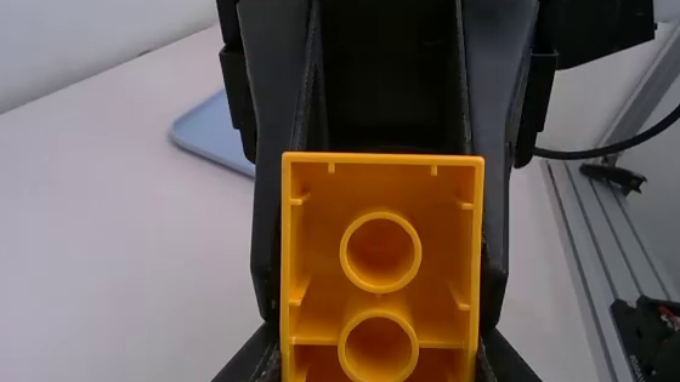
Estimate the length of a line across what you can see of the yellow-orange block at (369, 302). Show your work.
True size ≈ 3.2 cm
Edge pixels: (280, 302), (477, 304)
Apparent size = √((477 − 280)² + (304 − 302)²) = 197 px
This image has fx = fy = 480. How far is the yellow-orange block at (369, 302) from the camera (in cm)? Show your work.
Depth = focal length × true size ÷ apparent size = 480 × 3.2 ÷ 197 = 7.8 cm
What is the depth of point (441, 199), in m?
0.084
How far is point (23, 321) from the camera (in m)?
0.321
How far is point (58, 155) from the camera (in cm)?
46.6
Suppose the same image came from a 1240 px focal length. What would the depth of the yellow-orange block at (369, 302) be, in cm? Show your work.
Depth = focal length × true size ÷ apparent size = 1240 × 3.2 ÷ 197 = 20.1 cm
